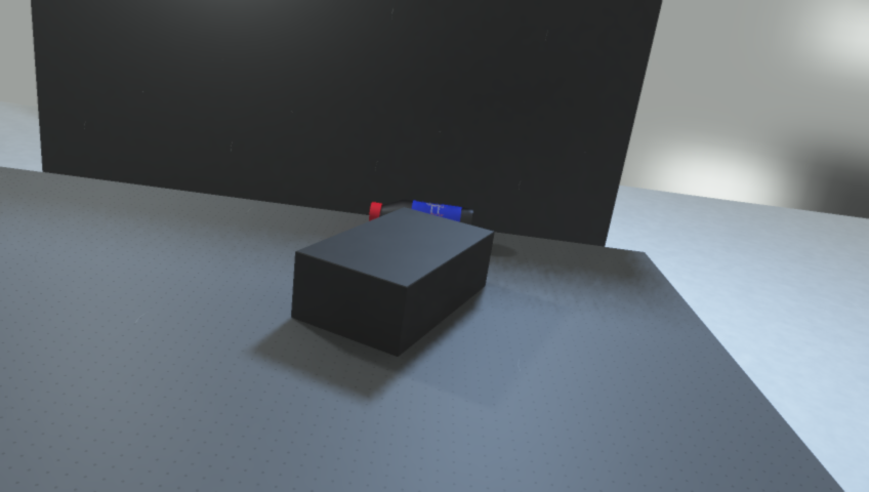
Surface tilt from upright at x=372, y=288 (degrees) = 0
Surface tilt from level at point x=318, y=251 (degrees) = 1
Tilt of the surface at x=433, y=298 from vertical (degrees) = 0
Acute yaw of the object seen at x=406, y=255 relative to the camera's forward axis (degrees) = 23
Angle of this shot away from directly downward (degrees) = 71
